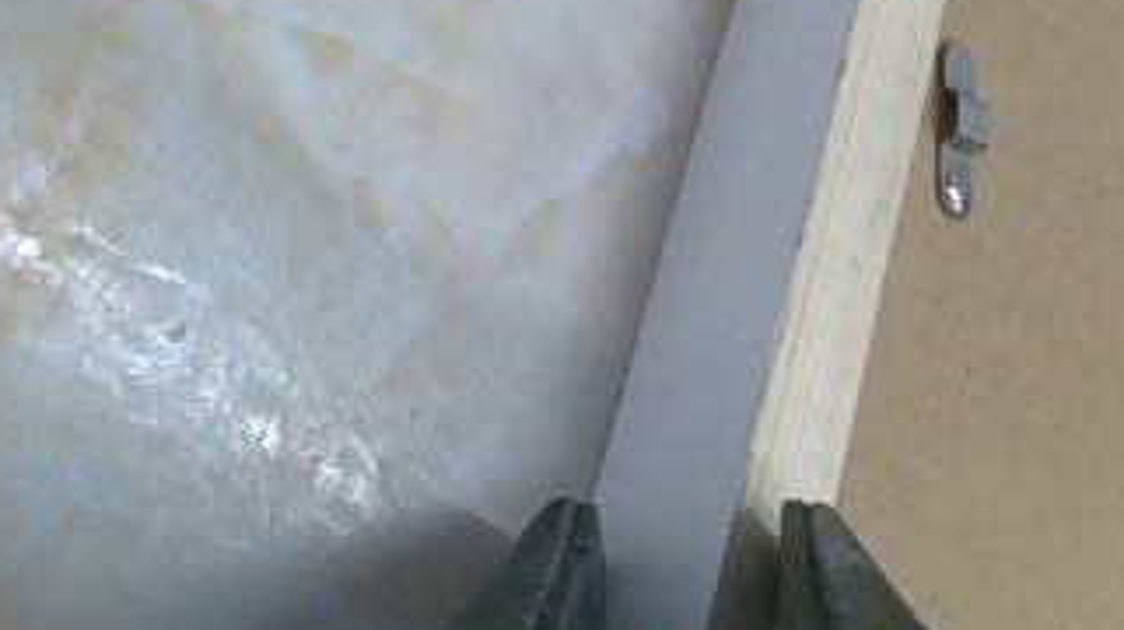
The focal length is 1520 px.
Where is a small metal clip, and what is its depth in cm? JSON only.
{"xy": [964, 120], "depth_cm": 19.9}
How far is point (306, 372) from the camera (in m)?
0.135
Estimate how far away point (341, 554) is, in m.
0.136
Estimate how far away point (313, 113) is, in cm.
13.8
